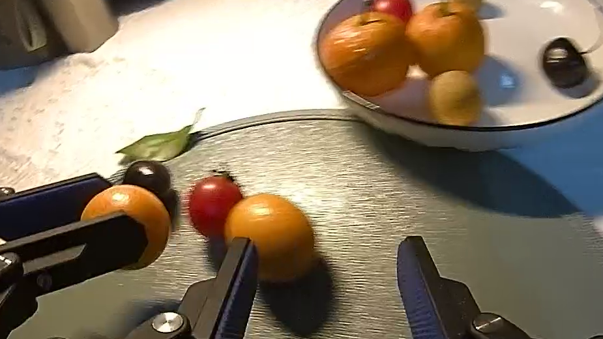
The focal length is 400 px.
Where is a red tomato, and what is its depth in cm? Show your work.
Position in the image: (212, 205)
Edge pixels: (197, 231), (227, 173)
Span in pixels = √((227 - 197)² + (231 - 173)²) = 65 px
True span ≈ 2.8 cm
Distance = focal length × true span / span in pixels = 400 × 2.8 / 65 = 17.2 cm
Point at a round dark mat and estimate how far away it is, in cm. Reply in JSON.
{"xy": [463, 210], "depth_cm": 15.9}
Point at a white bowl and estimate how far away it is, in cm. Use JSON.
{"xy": [581, 8], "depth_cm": 20.4}
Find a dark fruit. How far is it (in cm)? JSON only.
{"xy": [147, 176], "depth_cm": 18.0}
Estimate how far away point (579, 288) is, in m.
0.121
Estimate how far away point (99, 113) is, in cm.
27.2
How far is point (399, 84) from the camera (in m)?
0.187
